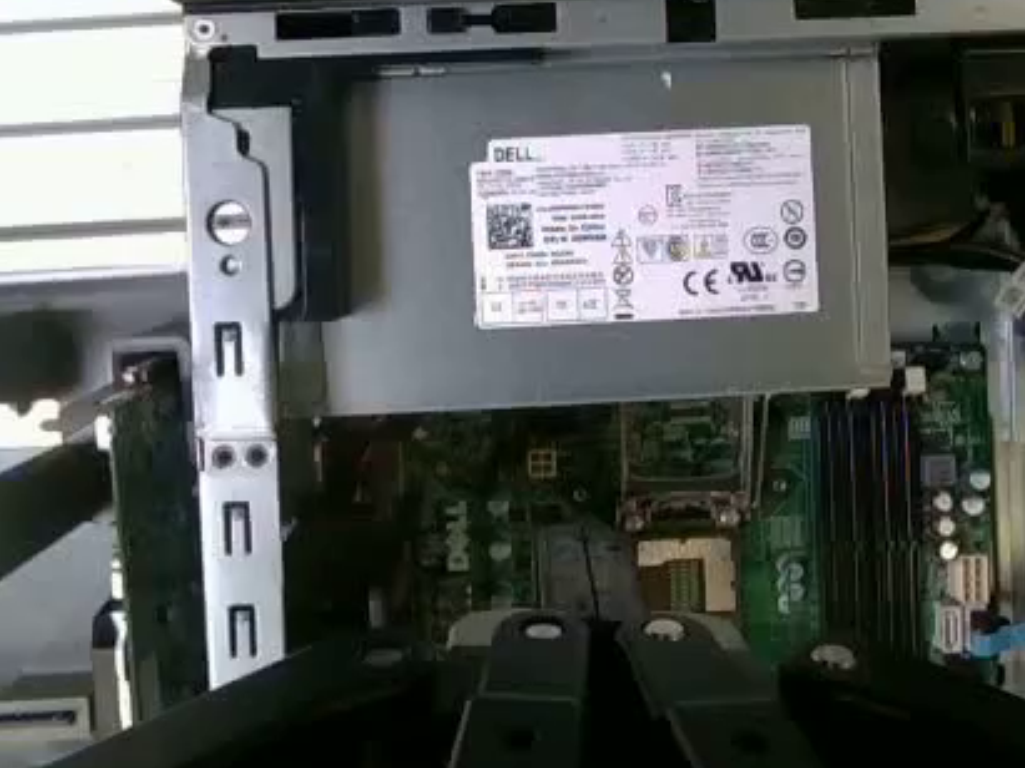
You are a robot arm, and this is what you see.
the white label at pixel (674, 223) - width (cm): 4.2
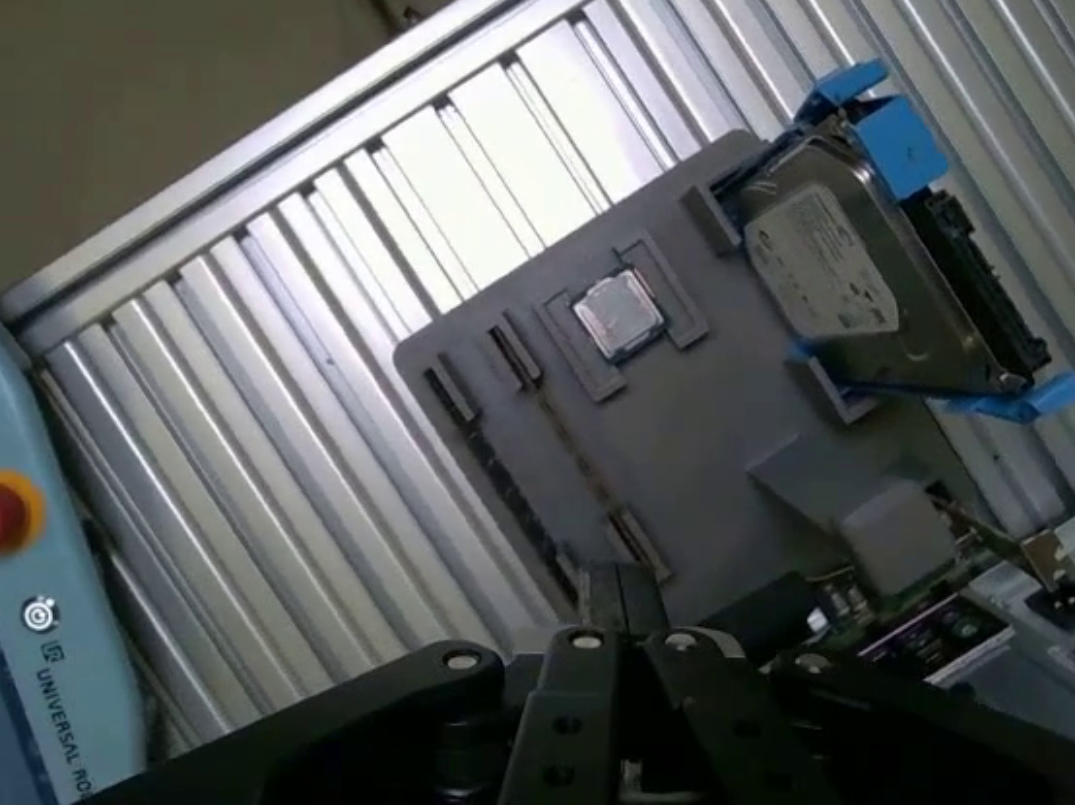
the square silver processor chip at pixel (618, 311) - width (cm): 3.4
